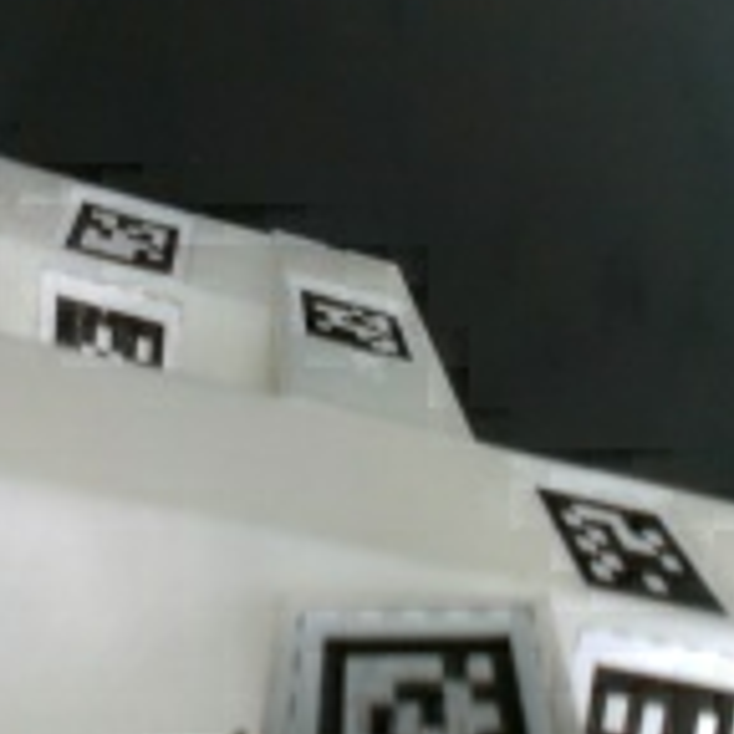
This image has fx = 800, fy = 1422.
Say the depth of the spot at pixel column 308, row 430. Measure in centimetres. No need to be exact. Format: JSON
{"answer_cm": 11}

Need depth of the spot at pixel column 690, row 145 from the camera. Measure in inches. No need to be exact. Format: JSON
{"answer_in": 8}

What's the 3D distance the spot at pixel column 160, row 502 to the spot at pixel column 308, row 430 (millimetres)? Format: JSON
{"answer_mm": 25}

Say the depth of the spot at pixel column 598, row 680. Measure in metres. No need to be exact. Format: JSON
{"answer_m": 0.10}

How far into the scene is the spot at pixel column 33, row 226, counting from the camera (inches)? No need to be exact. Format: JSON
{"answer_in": 6}

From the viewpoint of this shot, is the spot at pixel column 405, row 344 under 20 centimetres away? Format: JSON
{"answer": true}

